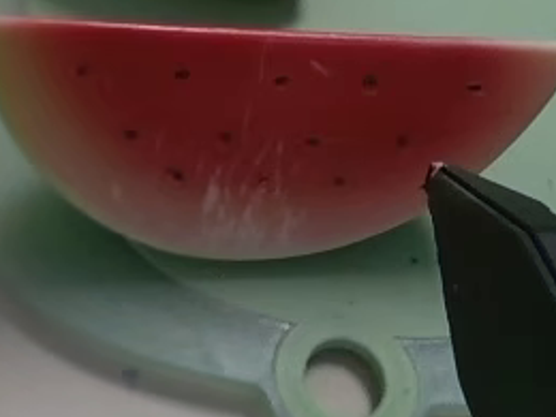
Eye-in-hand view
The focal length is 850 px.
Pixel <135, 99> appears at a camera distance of 16.0 centimetres.
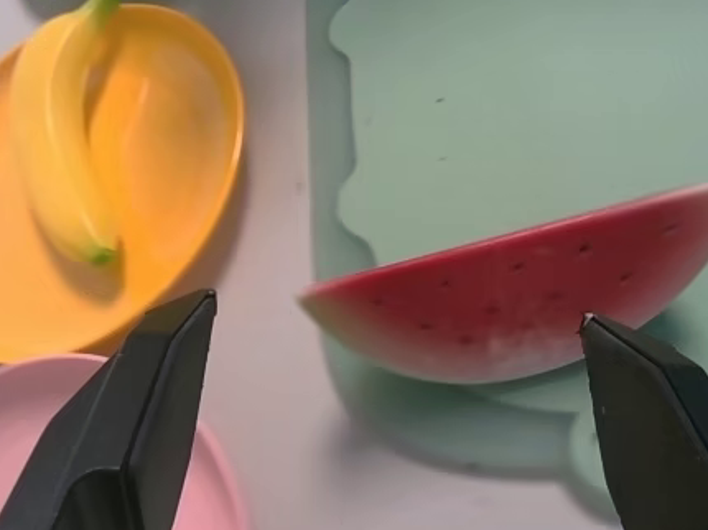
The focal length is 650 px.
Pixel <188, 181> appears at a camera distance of 29.1 centimetres.
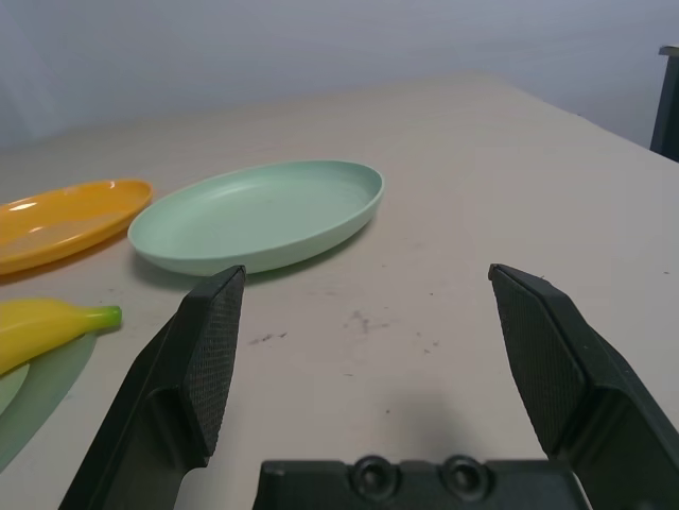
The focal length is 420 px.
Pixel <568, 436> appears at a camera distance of 8.3 centimetres.
